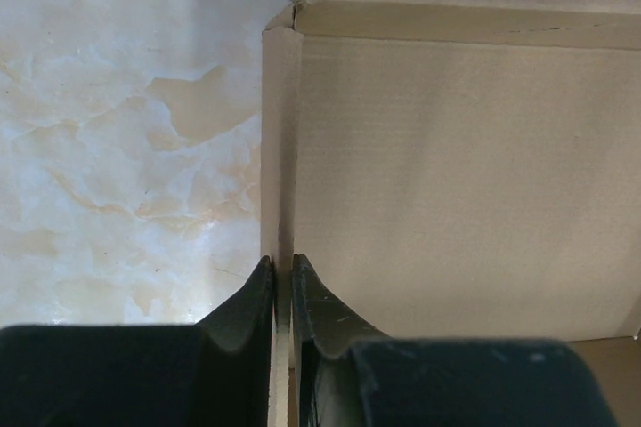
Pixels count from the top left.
**Question:** what sideways move puts the gripper in line with the box at pixel (458, 157)?
A) right 3.3 in
B) left 3.3 in
**Answer:** A)

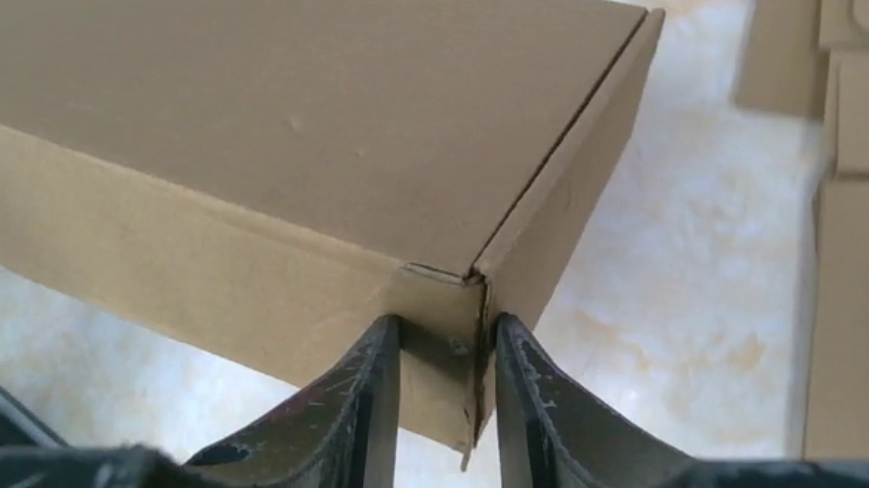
**Question:** what sideways move puts the gripper in line with the box at pixel (275, 140)?
A) left 1.7 in
B) right 1.7 in
**Answer:** A)

